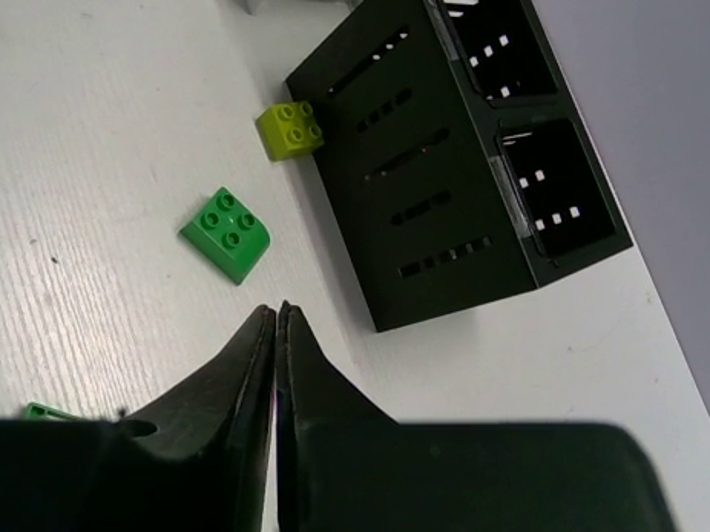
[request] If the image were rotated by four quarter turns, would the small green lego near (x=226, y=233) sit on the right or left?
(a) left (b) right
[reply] (a)
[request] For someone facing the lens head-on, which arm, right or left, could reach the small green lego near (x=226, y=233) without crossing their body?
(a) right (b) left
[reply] (a)
